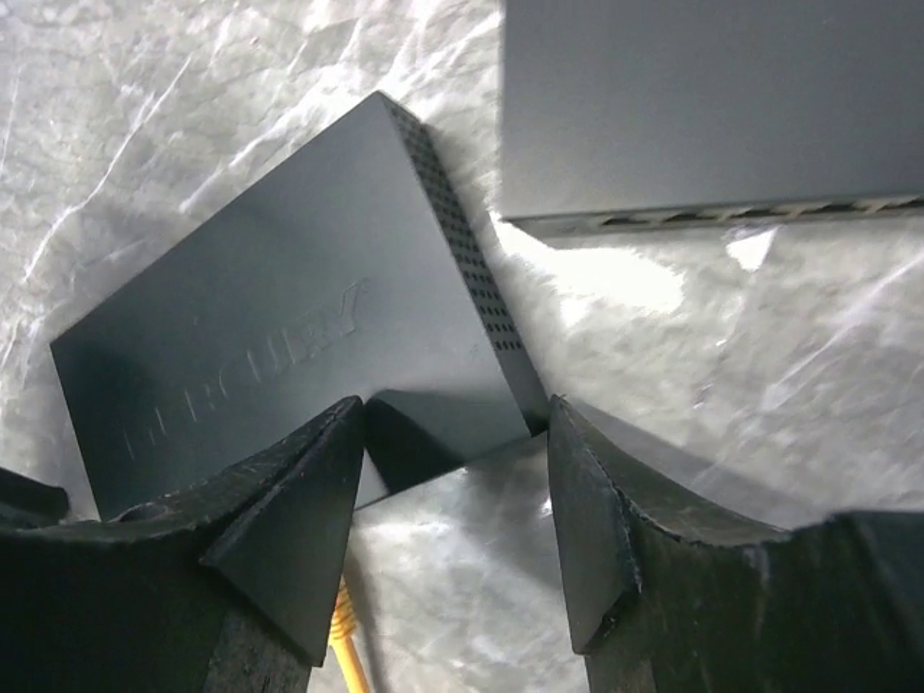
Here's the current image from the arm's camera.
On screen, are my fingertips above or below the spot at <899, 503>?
Above
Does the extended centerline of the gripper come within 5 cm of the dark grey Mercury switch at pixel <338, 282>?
Yes
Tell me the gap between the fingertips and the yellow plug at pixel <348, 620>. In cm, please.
Roughly 7.6 cm
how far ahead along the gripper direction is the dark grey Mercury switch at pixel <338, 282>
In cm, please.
Roughly 3.1 cm
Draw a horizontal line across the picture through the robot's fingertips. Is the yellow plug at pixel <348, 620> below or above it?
Below
